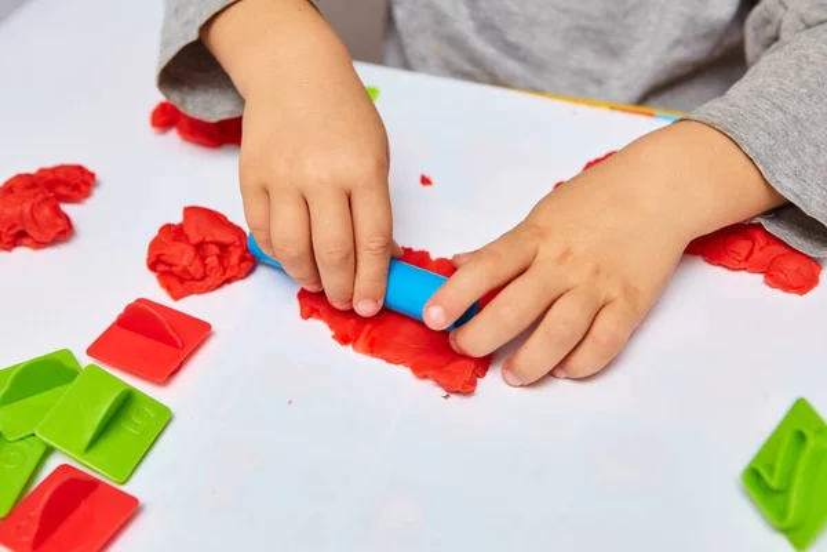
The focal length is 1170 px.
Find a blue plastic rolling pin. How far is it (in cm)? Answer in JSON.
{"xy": [399, 287], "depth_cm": 57.8}
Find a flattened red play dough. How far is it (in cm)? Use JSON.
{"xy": [401, 336], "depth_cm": 58.7}
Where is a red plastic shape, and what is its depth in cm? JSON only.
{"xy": [149, 340], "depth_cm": 57.3}
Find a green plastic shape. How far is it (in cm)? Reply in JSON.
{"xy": [104, 424], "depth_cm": 53.8}
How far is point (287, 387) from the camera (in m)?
0.563
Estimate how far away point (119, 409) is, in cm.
54.4
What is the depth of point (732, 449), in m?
0.538
